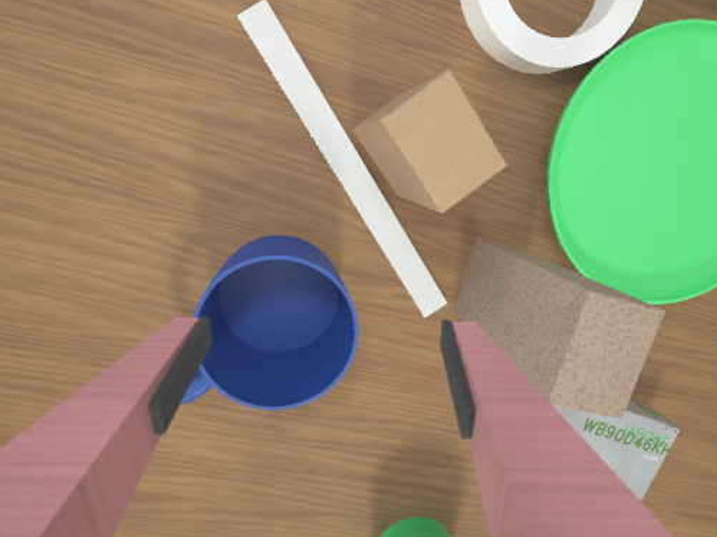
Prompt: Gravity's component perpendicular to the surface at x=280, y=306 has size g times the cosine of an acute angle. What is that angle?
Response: 0°

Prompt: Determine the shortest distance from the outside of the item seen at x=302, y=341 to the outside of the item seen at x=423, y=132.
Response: 5.8 cm

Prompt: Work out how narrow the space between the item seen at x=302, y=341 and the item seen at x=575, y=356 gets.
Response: 7.7 cm

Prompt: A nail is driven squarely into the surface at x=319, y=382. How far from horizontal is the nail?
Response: 1°

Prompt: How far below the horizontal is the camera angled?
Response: 74°

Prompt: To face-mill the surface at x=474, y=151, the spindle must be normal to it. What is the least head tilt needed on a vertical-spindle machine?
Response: 0°

